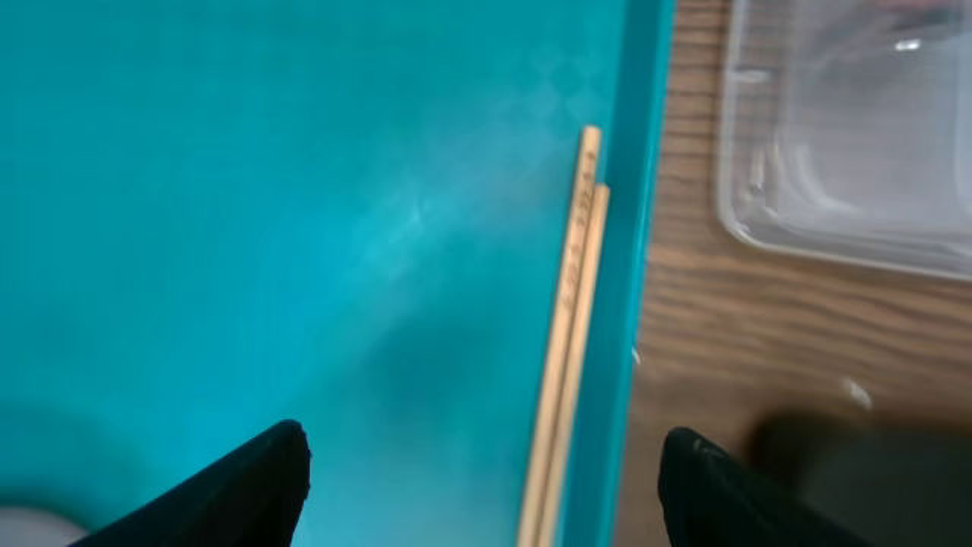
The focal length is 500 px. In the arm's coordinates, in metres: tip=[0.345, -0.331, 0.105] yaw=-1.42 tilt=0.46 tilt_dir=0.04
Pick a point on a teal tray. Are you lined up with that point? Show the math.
Teal tray: at (289, 160)
Where the gripper would land: (469, 356)
Gap right in the image ~ -0.074 m
Gap up in the image ~ 0.080 m
Image right, in the arm's axes = (cos(yaw), sin(yaw)) = (cos(-1.42), sin(-1.42)) = (0.150, -0.989)
Image up, in the arm's axes = (-sin(yaw), cos(yaw)) = (0.989, 0.150)
Move = gap right * image right + gap up * image up = -0.074 * (0.150, -0.989) + 0.080 * (0.989, 0.150) = (0.068, 0.085) m
Goal = tip + move = (0.345, -0.331) + (0.068, 0.085) = (0.413, -0.246) m
Length of the move = sqrt(0.068**2 + 0.085**2) = 0.109 m
Lined up (within 0.02 m)? 0.109 >= 0.02, so no
